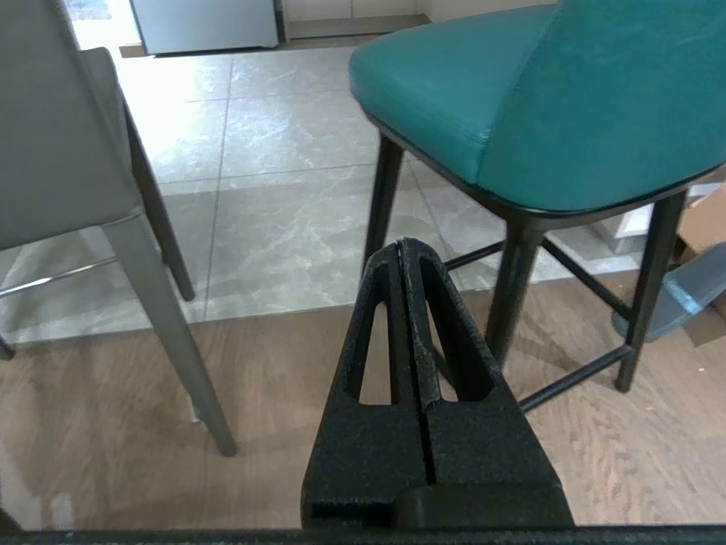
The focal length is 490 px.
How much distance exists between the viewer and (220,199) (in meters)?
1.444

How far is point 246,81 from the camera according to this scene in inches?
81.33

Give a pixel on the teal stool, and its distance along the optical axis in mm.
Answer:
(580,84), 373 mm

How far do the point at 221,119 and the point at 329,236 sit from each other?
81.0 centimetres

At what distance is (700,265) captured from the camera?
987 millimetres

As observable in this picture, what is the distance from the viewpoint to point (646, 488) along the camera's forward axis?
82.2cm

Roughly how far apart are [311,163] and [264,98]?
1.778 feet

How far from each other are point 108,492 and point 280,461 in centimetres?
29.2

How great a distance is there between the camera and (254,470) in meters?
0.854

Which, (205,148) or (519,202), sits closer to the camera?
(519,202)

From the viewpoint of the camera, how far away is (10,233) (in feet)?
1.525

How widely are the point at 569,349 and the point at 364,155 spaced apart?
0.908 metres

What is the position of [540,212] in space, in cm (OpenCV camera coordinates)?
(17.5, -5.9, 48.5)

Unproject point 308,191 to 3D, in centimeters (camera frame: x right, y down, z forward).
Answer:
(-16.5, -24.0, 146.4)

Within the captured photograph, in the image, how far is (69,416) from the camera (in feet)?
3.057

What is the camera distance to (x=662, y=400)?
37.06 inches

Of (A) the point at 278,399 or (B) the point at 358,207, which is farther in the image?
(B) the point at 358,207
